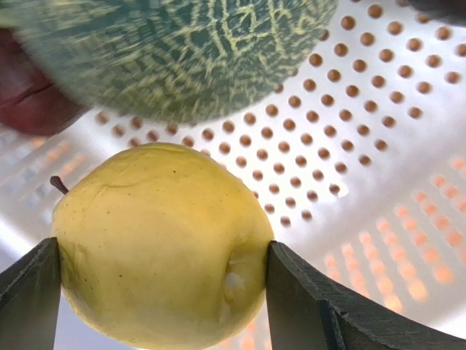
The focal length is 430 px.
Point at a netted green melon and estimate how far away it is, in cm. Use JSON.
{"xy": [168, 28], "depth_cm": 11.4}
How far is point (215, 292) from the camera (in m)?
0.125
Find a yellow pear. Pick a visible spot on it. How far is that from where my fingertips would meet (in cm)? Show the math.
Where the fingertips would meet: pixel (167, 255), depth: about 14.9 cm
Yellow pear: pixel (158, 206), depth: about 12.5 cm
Forward = object depth - fingertip depth = 12.5 - 14.9 = -2.4 cm
Right of the fingertips: about -0.2 cm
Down from the fingertips: about -1.7 cm
Total distance = sqrt(forward^2 + right^2 + down^2) = sqrt((-2.4)^2 + (-0.2)^2 + (-1.7)^2) = 2.9 cm
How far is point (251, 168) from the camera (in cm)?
24.3
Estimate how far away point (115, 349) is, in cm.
30.7
